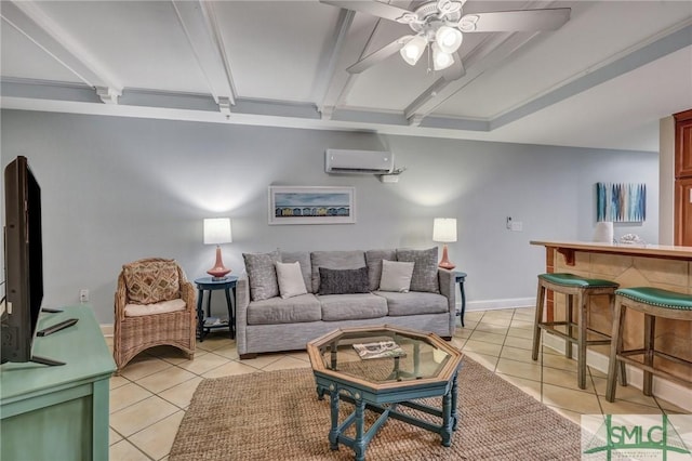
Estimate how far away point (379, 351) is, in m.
2.10
